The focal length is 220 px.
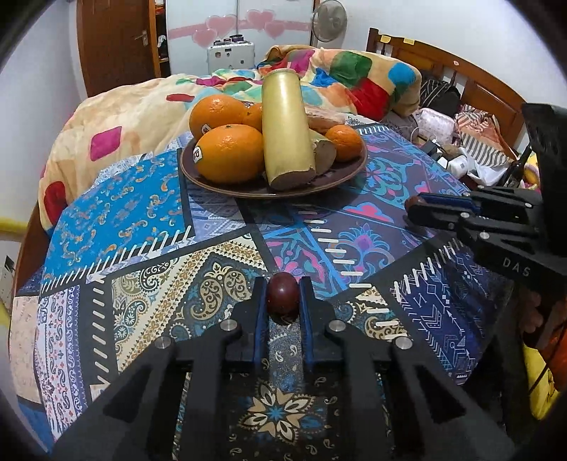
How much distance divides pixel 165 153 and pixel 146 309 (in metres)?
0.202

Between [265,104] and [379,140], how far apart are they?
189 millimetres

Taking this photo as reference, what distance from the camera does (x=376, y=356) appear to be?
0.063 metres

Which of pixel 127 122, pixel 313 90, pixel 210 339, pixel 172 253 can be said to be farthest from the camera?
pixel 313 90

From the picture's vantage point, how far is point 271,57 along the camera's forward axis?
2.838 ft

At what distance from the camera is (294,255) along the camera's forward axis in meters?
0.145

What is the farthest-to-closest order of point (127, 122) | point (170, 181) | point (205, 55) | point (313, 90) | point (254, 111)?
1. point (205, 55)
2. point (313, 90)
3. point (127, 122)
4. point (170, 181)
5. point (254, 111)

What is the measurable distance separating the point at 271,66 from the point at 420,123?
757 millimetres

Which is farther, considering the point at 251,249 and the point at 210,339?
the point at 251,249

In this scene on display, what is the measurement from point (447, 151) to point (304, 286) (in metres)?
0.892

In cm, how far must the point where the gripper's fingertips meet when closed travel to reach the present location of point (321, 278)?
2.5

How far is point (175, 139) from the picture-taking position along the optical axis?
36.2 centimetres

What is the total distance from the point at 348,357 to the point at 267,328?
6.2 centimetres

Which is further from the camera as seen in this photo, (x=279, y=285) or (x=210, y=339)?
(x=279, y=285)

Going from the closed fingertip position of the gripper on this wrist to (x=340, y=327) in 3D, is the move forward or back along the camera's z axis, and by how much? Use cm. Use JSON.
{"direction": "back", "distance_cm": 5.5}

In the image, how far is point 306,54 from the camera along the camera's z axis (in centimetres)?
66.0

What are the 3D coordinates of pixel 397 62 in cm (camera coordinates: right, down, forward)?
(35.8, -52.4, 46.4)

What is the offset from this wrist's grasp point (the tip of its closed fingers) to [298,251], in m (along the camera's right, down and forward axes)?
(0.010, -0.020, 0.017)

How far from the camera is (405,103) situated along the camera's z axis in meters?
0.593

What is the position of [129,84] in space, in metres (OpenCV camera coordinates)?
(-1.646, -1.535, 1.478)

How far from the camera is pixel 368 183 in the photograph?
199 mm

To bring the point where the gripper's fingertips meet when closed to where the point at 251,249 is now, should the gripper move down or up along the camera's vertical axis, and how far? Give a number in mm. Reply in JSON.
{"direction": "up", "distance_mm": 20}

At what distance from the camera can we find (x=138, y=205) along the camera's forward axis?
0.576 feet

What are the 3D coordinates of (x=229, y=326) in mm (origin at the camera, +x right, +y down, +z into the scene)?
(-21, 38, 77)

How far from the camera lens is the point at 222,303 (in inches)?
4.81

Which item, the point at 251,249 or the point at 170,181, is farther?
the point at 170,181

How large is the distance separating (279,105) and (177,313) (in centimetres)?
16.1
